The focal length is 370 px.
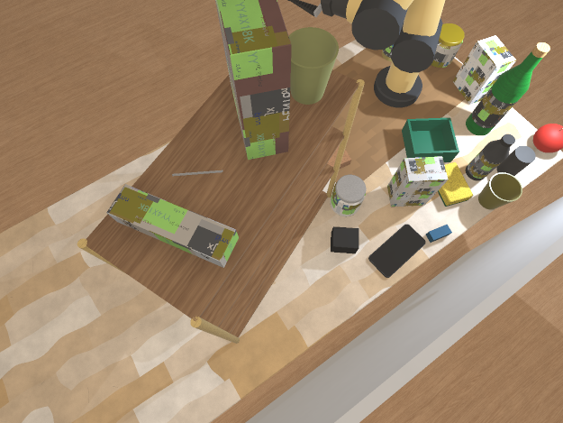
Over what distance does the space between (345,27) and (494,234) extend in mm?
1538

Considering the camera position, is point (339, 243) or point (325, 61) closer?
point (325, 61)

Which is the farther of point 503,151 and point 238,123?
point 503,151

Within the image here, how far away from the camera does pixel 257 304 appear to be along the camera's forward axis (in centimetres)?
91.1

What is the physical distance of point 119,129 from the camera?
2.066m

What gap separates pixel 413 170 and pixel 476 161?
0.243 m

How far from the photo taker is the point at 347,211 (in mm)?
963

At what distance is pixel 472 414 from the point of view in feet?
5.040

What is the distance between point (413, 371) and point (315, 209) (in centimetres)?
52.9

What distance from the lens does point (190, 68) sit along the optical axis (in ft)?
7.313

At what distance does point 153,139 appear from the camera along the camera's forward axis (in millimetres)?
2042

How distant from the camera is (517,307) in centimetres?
169.9

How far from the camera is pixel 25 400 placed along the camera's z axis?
0.838 m

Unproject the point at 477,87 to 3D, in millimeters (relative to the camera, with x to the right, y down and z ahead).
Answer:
(580, -365, 1085)

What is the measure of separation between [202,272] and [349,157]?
26.24 inches

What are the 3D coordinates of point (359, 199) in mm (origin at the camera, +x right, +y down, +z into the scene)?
(194, -29, 914)

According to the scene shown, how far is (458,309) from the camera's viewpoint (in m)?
0.650

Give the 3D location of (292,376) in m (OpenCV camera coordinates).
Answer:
(0.046, 0.711, 1.591)

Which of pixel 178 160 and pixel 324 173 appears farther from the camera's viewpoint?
pixel 324 173

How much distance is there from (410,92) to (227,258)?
34.93 inches

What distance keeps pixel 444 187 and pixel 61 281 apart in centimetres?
103.5
